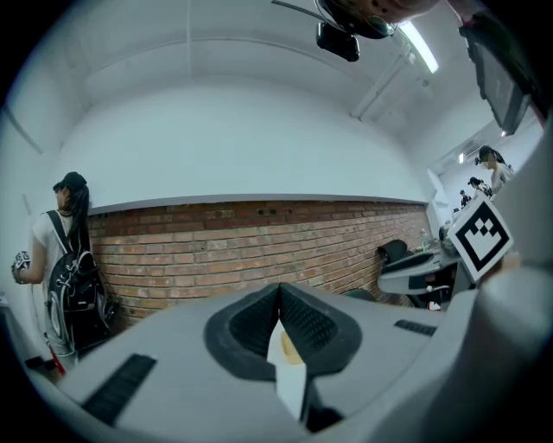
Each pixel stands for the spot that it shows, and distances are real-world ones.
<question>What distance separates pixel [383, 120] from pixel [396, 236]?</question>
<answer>That's roughly 220.4 cm.</answer>
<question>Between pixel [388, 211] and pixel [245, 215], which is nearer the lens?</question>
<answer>It looks like pixel [245, 215] is nearer.</answer>
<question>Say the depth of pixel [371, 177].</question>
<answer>99.8 cm or so.</answer>
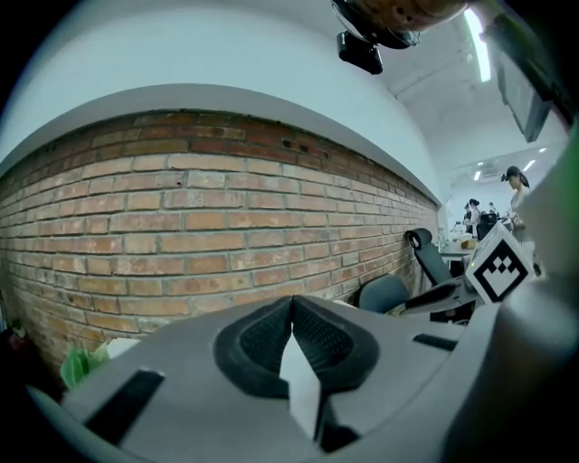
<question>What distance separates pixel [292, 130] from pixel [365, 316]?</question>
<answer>That's roughly 59.5 cm.</answer>
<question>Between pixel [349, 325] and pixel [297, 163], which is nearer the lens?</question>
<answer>It looks like pixel [349, 325] is nearer.</answer>
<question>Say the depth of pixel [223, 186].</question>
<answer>35.2 cm or so.</answer>
